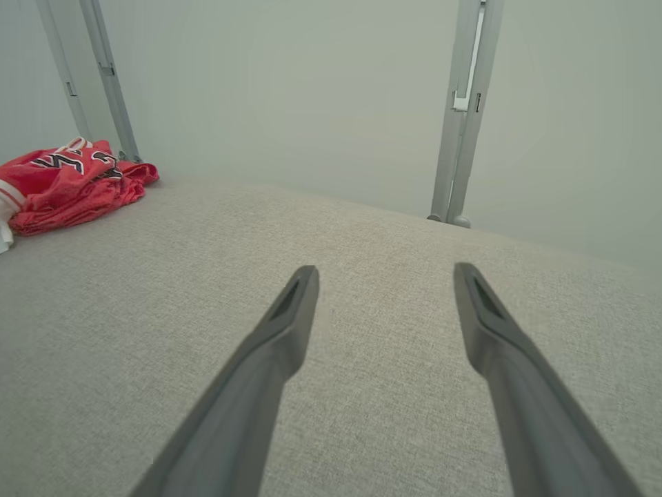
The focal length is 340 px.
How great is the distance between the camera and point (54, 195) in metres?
0.415

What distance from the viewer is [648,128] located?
0.517m

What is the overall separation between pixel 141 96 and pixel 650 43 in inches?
47.68

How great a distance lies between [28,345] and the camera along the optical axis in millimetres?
287

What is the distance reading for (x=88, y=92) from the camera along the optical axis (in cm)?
102.5

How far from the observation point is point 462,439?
19.6 centimetres

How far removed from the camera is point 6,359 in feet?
0.912

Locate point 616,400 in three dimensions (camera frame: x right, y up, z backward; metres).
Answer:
(0.196, -0.105, -0.208)

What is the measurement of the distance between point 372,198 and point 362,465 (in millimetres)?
698

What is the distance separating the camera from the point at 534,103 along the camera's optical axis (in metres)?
0.590

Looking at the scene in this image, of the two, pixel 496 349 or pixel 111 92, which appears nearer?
pixel 496 349

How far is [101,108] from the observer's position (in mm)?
1062

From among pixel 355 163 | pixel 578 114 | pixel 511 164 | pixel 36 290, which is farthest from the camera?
pixel 355 163

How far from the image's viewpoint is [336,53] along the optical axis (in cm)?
72.1

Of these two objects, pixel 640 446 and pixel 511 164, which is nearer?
pixel 640 446

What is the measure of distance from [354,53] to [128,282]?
616mm

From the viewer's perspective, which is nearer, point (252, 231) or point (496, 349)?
point (496, 349)

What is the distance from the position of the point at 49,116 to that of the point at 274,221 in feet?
2.999

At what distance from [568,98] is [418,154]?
0.298 meters

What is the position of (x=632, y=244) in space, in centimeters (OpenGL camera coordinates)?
(60.3, 0.7, -60.6)

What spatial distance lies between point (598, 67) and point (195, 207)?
68.7 centimetres

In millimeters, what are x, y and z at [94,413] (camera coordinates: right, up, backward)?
(-152, -107, -234)

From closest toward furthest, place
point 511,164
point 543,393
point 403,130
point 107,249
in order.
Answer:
point 543,393
point 107,249
point 511,164
point 403,130
